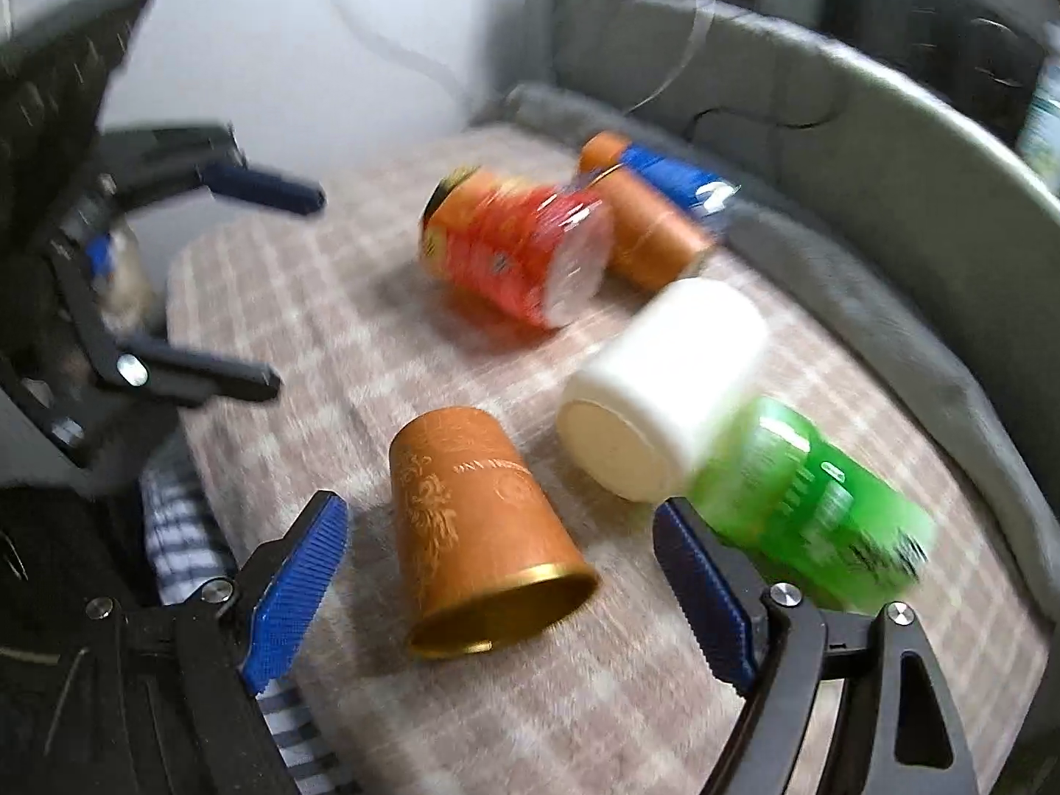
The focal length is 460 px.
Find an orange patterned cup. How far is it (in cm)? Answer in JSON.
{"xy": [491, 564], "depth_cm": 12.6}
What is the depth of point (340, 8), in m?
0.357
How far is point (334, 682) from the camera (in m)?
0.155
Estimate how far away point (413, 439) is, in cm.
17.6
